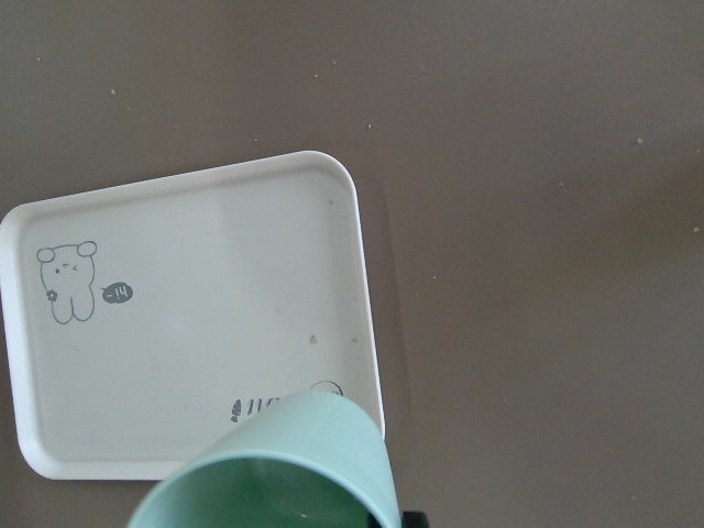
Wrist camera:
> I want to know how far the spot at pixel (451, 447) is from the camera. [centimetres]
Estimated at 33 cm.
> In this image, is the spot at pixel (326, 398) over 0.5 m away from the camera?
No.
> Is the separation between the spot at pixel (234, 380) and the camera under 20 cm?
No.
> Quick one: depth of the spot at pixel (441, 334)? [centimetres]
The depth is 33 cm.
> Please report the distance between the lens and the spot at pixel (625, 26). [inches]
It's about 12 in away.
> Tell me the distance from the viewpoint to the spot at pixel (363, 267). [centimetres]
34 cm, roughly.
